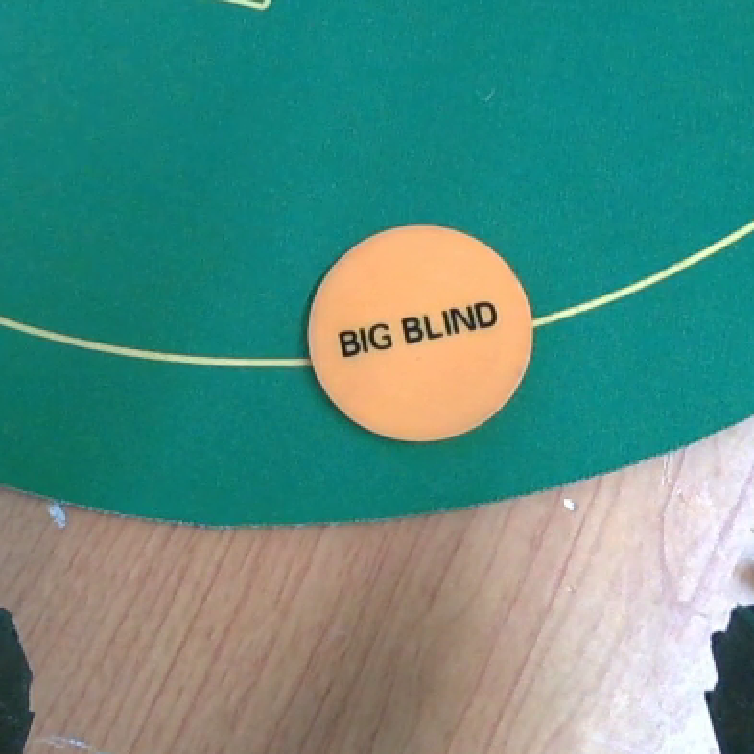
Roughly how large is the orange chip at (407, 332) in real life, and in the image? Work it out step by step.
Physical size ≈ 4.8 cm
Opposite edges: (309, 332), (532, 332)
Size in pixels = 532 - 309 = 223 px
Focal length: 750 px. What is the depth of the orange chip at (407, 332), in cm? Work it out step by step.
Distance = focal length * physical size / size in pixels = 750 * 4.8 / 223 = 16.1 cm
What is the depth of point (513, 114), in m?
0.178
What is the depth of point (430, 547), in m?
0.161
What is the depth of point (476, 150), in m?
0.176
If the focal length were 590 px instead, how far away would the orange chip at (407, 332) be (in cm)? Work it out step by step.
Distance = focal length * physical size / size in pixels = 590 * 4.8 / 223 = 12.7 cm
